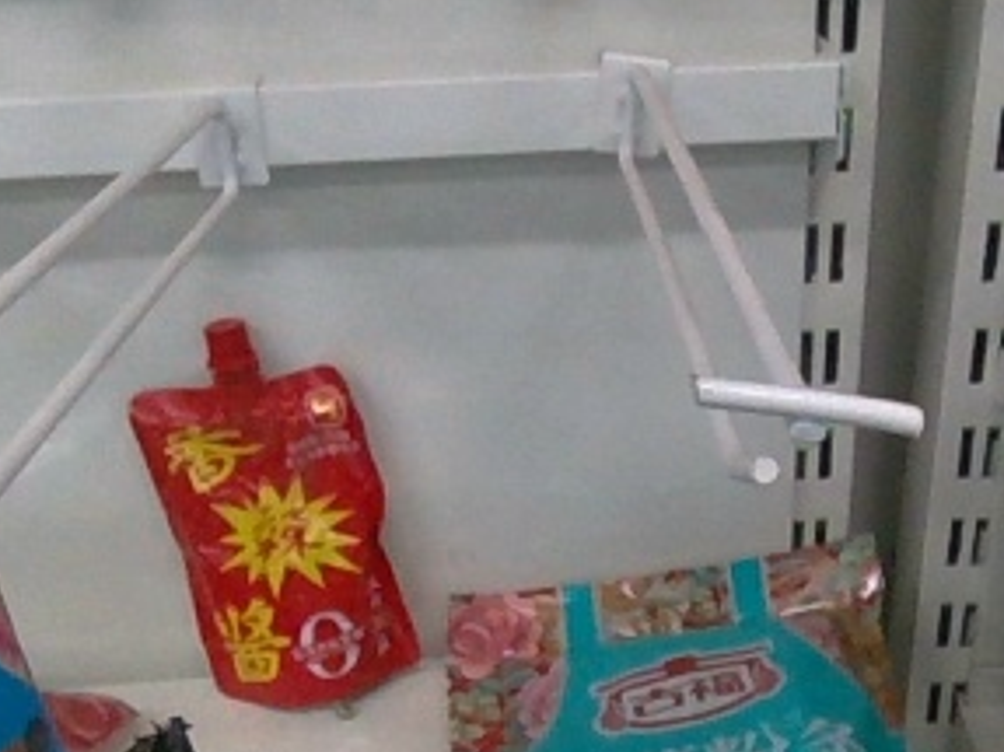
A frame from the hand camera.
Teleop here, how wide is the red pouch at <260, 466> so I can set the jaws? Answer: That'd be about 3.5 inches.
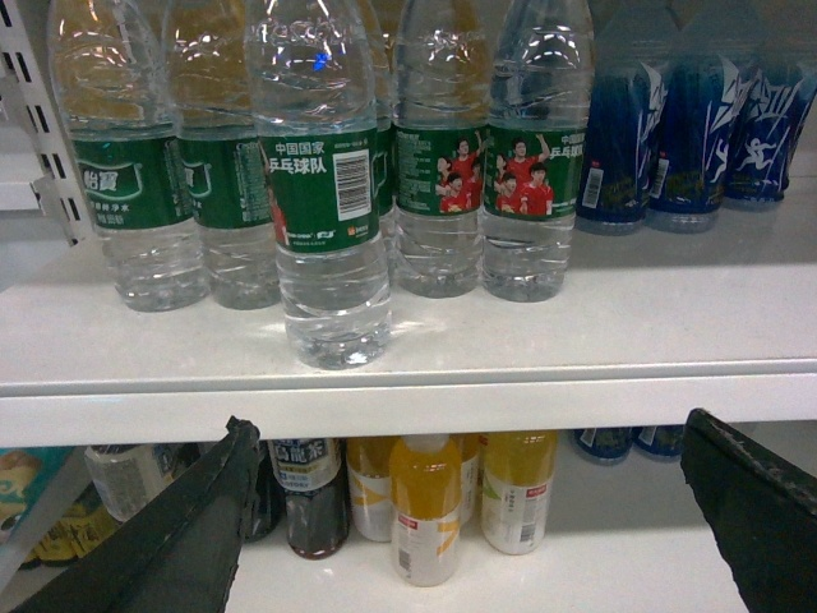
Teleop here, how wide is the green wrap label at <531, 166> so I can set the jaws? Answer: That'd be about 2.3 inches.
